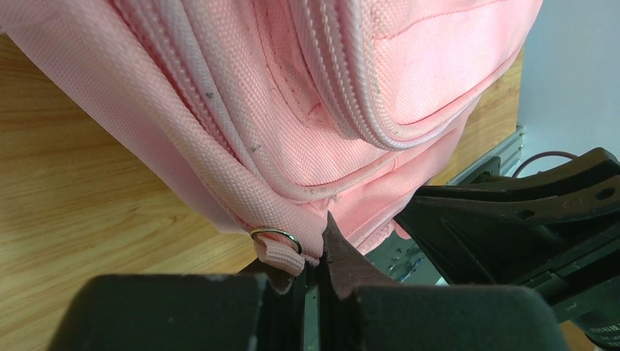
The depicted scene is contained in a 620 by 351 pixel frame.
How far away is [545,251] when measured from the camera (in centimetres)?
16.2

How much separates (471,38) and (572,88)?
0.59 metres

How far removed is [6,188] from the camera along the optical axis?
0.10 metres

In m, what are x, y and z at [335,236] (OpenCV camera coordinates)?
(0.007, 0.020, 0.108)

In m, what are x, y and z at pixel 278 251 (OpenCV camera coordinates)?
(-0.011, 0.021, 0.090)

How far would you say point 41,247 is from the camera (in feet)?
0.35

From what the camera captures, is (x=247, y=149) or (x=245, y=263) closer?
(x=247, y=149)

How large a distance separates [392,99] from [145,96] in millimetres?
84

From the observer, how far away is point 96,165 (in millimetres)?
115

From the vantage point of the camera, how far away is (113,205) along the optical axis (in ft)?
0.40

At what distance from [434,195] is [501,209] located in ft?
0.14

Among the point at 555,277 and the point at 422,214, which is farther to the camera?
the point at 422,214

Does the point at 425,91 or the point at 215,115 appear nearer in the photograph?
the point at 215,115

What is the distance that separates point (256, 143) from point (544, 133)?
740 millimetres

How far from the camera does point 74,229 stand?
0.11 m

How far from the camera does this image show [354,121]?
3.88 inches

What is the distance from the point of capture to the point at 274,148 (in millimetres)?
93

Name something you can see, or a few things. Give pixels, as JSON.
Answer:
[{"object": "metal ring", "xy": [276, 235]}]
